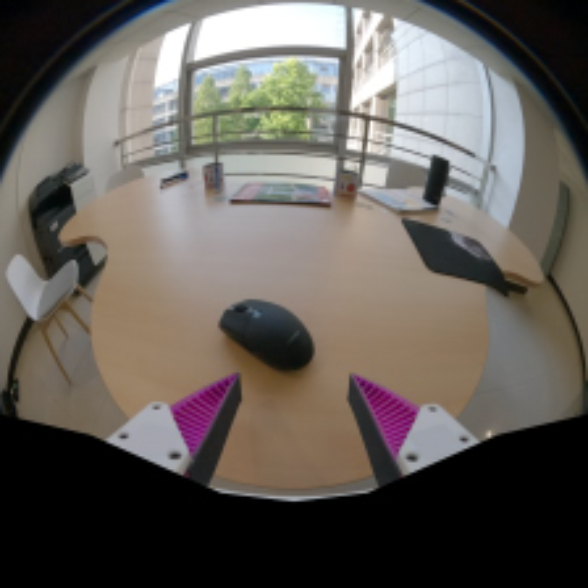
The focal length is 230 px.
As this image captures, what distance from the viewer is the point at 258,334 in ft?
0.723

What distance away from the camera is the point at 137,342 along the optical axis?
0.758ft

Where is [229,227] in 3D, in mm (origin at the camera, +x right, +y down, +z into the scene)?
(-136, -140, 459)

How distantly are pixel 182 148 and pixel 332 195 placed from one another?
6.407 ft

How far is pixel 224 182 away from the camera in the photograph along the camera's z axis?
700mm

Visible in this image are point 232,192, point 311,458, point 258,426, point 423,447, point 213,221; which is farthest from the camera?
point 232,192

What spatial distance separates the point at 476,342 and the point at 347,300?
212 millimetres

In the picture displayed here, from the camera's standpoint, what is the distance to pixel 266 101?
1.394 metres

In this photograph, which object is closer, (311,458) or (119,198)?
(311,458)

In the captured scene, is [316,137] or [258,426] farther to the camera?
[316,137]

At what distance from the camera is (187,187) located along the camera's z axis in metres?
0.719

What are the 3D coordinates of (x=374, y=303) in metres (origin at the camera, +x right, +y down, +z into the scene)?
(0.110, 0.014, 0.305)

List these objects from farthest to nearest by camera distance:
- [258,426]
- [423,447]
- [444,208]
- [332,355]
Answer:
[444,208]
[332,355]
[258,426]
[423,447]

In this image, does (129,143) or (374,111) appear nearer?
(374,111)

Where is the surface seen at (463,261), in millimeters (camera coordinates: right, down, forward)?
(390, -74, 419)

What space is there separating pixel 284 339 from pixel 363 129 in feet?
6.368

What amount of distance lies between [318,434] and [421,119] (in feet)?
8.989

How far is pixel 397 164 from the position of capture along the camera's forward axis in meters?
1.269

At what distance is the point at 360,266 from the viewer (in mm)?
370

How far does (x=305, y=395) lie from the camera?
0.205 metres

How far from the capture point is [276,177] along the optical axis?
184.9 cm

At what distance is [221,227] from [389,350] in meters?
0.399

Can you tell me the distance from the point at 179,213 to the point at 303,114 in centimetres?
163.0
